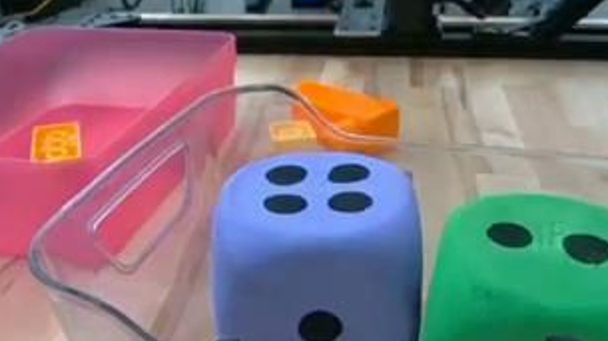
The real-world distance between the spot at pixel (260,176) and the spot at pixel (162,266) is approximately 12 cm.
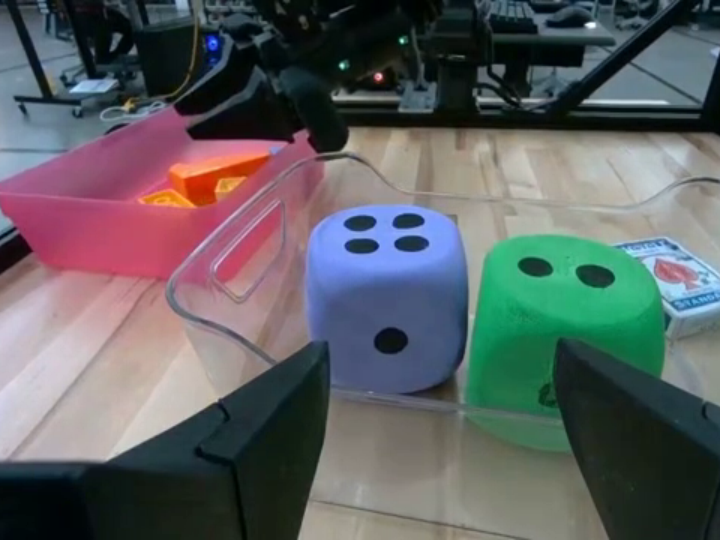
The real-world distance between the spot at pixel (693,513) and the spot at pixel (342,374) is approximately 21 cm.
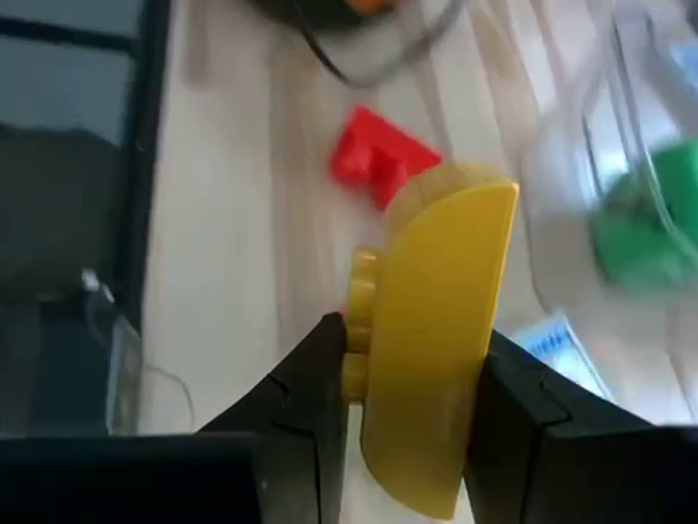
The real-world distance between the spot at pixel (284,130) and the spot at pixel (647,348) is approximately 28 cm.
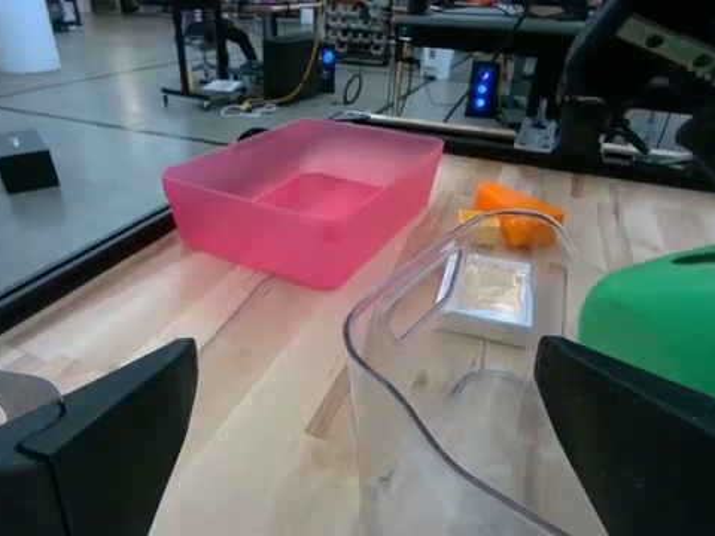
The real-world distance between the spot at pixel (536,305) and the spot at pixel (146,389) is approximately 36 cm.
